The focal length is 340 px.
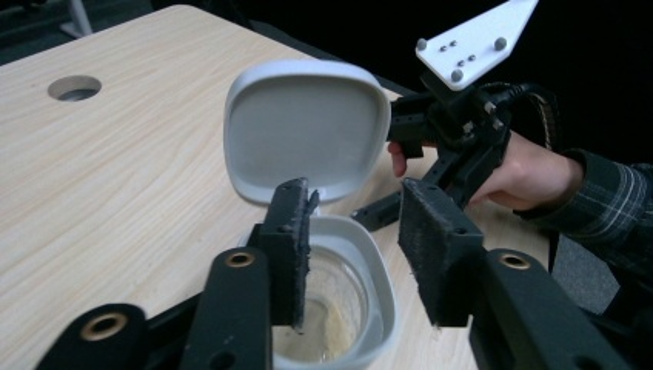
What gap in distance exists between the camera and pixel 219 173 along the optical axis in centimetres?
31.9

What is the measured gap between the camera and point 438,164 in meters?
0.225

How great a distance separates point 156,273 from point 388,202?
17.9 centimetres

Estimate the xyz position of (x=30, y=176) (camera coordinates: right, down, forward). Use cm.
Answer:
(-25.2, -0.8, 28.2)

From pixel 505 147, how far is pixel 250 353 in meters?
0.229

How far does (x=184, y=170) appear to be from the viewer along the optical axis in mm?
314

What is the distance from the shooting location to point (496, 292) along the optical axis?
0.064 meters

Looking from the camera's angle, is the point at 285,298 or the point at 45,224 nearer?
the point at 285,298

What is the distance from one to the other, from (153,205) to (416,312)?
0.770 feet

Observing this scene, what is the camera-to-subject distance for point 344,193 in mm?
182

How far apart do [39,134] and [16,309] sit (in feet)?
0.569

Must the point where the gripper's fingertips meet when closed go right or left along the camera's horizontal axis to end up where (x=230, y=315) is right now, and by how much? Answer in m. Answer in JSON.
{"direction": "left", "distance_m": 0.026}

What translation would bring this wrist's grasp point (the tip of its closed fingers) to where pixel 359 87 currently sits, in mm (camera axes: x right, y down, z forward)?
(4, -48, 26)

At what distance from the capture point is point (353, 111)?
153mm

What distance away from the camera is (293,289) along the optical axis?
77 millimetres

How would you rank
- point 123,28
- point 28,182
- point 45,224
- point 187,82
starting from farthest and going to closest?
point 123,28 → point 187,82 → point 28,182 → point 45,224

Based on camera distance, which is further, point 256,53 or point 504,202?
point 256,53

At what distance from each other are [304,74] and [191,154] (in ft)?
0.773

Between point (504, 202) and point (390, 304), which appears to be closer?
point (390, 304)

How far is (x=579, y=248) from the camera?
1.144m

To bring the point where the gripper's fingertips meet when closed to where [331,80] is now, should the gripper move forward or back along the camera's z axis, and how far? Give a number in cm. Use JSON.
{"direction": "forward", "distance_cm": 2.1}

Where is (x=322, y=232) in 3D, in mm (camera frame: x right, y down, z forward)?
(-2, 26, 184)

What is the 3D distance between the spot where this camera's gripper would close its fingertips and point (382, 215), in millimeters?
124

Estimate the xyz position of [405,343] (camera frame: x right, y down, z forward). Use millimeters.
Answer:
(58, 116, 246)

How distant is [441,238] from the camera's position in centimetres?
7.8

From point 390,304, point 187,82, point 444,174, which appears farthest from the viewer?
point 187,82

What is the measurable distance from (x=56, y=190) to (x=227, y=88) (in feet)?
0.675
